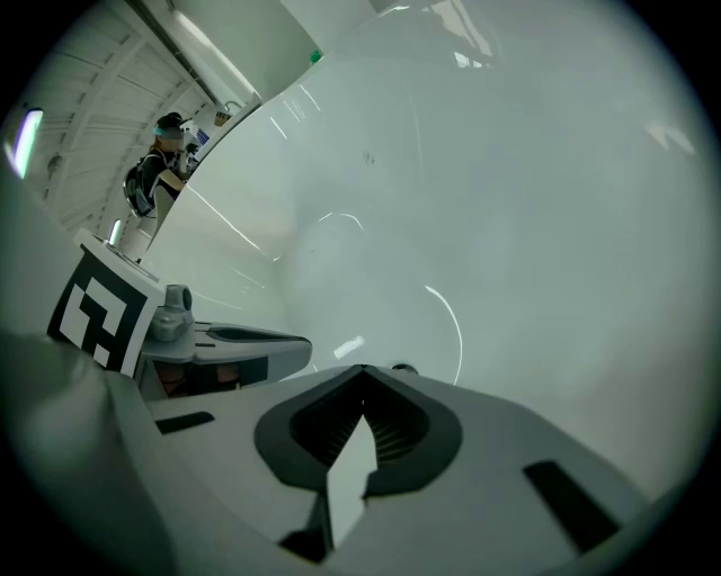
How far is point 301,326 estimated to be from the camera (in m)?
0.48

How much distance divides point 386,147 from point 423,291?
269mm

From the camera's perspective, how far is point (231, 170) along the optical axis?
20.70 inches

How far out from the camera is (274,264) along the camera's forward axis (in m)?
0.66

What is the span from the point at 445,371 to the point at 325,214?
2.109 ft

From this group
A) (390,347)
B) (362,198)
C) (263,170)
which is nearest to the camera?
(390,347)

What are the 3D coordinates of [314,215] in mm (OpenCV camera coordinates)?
(-198, -288, 656)

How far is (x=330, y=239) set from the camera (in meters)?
0.59

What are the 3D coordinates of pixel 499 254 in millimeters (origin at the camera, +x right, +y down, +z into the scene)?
(171, -39, 179)

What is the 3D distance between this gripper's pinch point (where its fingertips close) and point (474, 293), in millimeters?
225

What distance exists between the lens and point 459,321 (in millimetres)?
268

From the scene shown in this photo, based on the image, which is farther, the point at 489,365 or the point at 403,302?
the point at 403,302

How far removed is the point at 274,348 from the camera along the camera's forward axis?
123 millimetres

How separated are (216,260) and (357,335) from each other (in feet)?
1.97

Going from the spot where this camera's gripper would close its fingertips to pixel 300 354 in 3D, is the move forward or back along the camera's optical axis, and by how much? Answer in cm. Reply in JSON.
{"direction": "forward", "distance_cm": 3.8}

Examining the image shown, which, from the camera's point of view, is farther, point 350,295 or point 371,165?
point 350,295

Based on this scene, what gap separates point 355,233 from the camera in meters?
0.52

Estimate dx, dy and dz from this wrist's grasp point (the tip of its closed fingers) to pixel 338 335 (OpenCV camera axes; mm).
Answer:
(-54, 72, 302)

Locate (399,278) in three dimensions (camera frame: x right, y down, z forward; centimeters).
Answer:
(8.0, -1.6, 37.2)

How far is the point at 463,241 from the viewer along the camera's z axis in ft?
0.73

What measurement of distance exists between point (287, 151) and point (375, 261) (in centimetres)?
55.9

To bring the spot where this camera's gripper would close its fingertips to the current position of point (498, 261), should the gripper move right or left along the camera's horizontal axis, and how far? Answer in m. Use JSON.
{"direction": "right", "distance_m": 0.180}

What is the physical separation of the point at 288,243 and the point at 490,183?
2.361 feet

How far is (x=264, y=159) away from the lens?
540mm

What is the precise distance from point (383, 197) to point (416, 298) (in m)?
0.23

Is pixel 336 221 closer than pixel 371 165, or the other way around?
pixel 371 165

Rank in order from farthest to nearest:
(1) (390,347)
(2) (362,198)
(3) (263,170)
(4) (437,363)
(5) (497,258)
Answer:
(3) (263,170)
(2) (362,198)
(1) (390,347)
(4) (437,363)
(5) (497,258)
